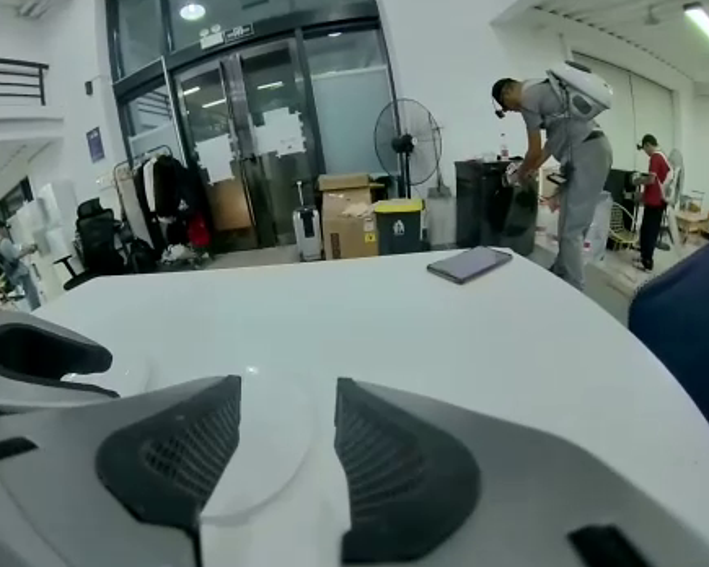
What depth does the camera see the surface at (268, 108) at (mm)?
2243 millimetres

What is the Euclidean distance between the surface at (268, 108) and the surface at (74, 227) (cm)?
327.4 centimetres

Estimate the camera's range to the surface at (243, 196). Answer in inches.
105.4 inches

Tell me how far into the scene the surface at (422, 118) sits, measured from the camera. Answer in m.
2.184 metres

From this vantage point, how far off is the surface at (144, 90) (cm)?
184.7 centimetres

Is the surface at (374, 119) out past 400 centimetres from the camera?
no

